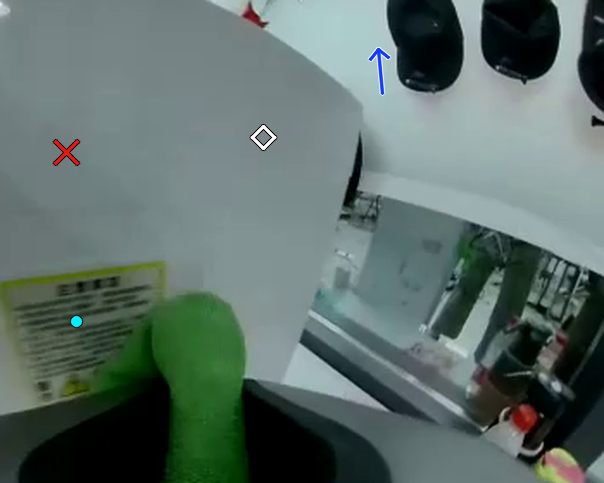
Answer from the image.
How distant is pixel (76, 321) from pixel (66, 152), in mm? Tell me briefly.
Just about 56 mm.
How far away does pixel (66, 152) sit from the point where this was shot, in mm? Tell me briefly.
47 mm or so.
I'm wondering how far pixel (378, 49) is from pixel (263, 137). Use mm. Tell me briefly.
Around 607 mm, point to point.
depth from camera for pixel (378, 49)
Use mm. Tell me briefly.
Approximately 533 mm.
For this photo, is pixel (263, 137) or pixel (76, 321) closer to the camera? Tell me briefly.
Pixel (76, 321) is closer.
